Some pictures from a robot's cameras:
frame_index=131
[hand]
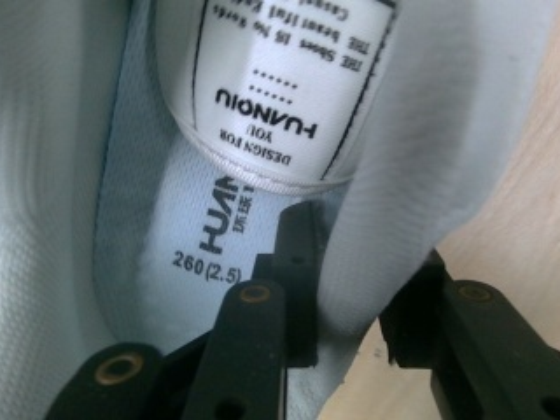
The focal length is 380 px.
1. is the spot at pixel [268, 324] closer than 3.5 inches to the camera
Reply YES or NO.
YES
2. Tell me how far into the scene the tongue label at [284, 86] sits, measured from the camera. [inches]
3.9
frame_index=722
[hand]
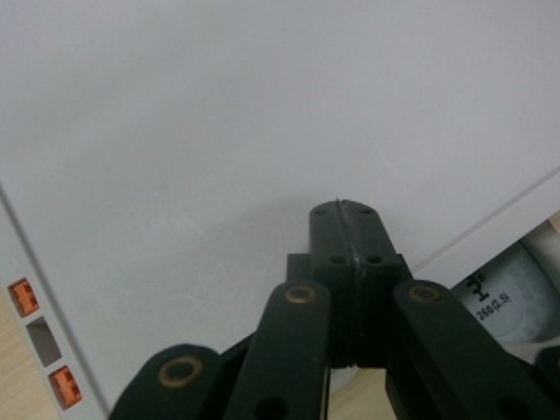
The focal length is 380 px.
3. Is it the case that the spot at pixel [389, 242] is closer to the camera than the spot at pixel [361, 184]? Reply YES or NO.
YES
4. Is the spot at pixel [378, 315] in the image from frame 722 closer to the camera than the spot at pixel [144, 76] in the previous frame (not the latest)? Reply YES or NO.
YES
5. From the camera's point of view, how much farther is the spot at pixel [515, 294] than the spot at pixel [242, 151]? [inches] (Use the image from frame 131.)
1.4
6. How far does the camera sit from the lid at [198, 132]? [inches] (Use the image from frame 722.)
4.9
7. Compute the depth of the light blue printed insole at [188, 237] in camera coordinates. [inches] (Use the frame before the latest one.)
5.6
